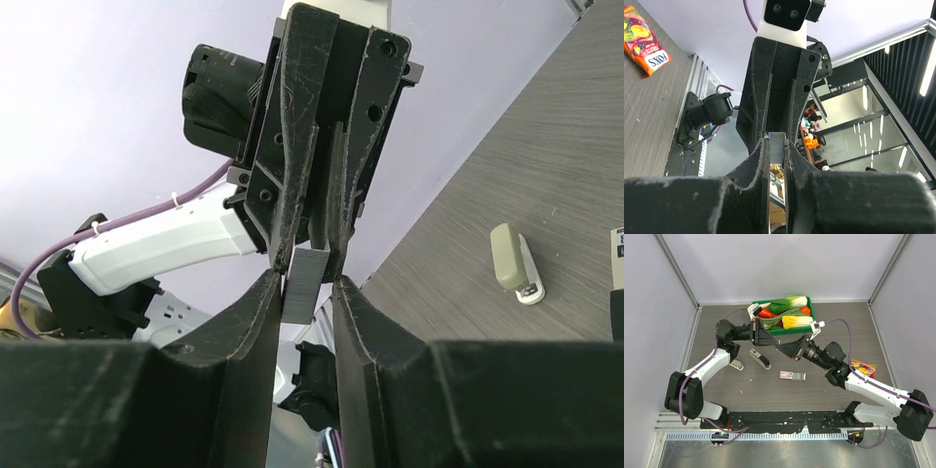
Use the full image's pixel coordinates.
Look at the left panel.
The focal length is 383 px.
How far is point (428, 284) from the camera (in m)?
0.594
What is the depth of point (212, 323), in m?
0.091
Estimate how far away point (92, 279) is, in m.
0.363
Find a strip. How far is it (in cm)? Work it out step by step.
Location: (312, 263)
Opposite edges: (286, 281), (319, 290)
Apparent span = √((319 − 286)² + (290 − 281)²) = 34 px
Physical span ≈ 1.2 cm
Depth = focal length × physical span ÷ apparent span = 383 × 1.2 ÷ 34 = 13.5 cm
